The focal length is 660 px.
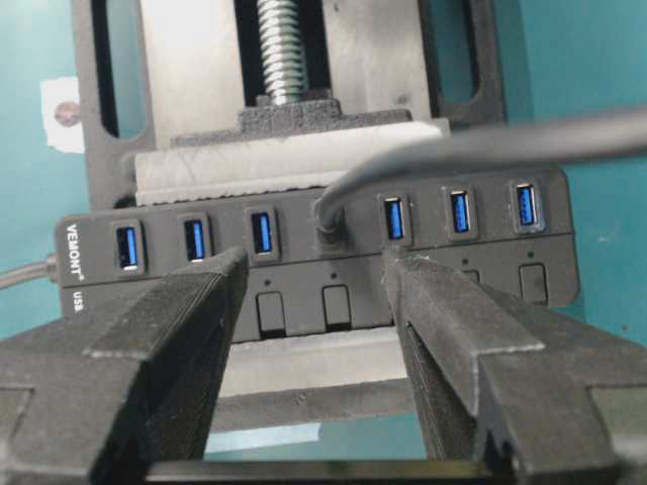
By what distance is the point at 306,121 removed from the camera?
215 millimetres

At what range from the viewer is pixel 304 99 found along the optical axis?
24.1 centimetres

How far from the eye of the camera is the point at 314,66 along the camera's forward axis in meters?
0.262

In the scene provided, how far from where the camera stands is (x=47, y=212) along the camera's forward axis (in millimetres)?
263

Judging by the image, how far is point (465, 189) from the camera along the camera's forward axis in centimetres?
20.8

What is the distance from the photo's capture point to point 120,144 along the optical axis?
0.833 feet

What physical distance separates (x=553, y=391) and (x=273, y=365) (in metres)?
0.136

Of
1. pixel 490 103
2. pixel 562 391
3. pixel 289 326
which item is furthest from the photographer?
pixel 490 103

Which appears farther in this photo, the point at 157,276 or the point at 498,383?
the point at 157,276

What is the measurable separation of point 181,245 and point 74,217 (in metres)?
0.035

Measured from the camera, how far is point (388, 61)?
235mm

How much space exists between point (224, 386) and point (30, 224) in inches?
4.55

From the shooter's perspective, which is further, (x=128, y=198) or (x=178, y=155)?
(x=128, y=198)

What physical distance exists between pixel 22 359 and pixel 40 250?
19.3 cm

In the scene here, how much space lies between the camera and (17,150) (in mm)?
264

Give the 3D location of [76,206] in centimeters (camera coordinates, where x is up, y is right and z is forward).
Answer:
(1.7, -9.7, 26.3)

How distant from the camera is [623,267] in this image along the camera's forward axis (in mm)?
262

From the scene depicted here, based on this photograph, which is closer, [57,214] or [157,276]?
[157,276]

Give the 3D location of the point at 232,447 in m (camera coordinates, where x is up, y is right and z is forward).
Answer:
(-0.078, -0.035, 0.260)

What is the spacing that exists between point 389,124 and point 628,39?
123 millimetres

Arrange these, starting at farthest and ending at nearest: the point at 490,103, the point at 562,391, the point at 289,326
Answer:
1. the point at 490,103
2. the point at 289,326
3. the point at 562,391

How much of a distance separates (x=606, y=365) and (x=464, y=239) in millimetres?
126

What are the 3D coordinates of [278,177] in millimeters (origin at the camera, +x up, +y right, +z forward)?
(23, -13, 210)
